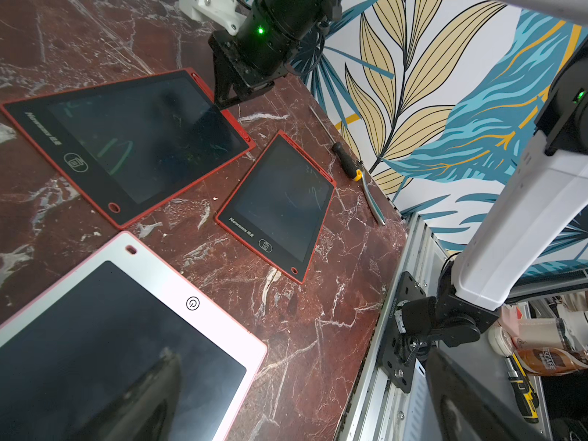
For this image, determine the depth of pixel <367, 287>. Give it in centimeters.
Approximately 42.5 centimeters
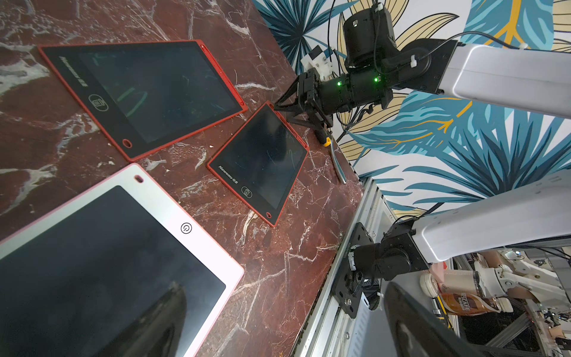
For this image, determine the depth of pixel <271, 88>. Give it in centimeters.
Approximately 47.5 centimeters
